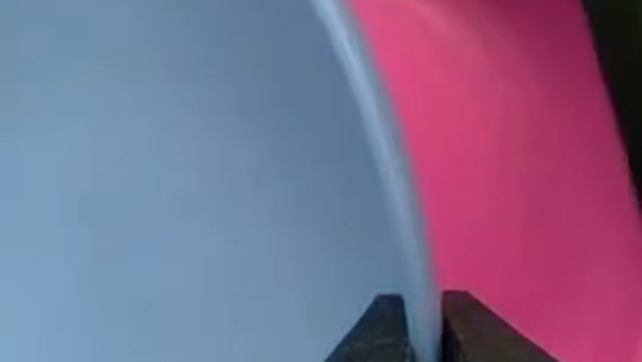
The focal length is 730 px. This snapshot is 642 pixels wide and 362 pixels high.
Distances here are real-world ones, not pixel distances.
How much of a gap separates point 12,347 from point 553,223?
0.455ft

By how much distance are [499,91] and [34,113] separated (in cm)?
11.1

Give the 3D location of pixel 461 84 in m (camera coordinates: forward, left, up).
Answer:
(0.189, -0.037, 0.025)

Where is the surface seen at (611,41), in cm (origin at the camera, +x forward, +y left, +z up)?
(14.3, -5.8, 2.8)

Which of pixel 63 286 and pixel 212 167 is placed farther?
pixel 63 286

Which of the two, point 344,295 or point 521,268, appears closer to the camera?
point 344,295

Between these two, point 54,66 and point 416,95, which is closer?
point 54,66

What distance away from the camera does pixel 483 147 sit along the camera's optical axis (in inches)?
7.31

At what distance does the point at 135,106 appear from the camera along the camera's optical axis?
14.5 cm

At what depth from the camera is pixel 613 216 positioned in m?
0.17

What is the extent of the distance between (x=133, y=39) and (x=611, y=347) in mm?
124

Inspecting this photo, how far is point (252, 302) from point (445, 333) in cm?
5.3

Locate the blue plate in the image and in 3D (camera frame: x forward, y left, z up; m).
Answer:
[50,133], at (0.164, 0.059, 0.010)

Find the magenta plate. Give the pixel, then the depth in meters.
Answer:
(524,111), 0.181 meters

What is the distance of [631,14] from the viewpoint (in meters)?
0.14

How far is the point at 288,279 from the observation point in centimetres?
12.7

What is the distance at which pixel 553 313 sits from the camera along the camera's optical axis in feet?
0.58

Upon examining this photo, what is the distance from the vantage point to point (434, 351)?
0.09 meters

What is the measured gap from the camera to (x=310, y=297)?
0.12m
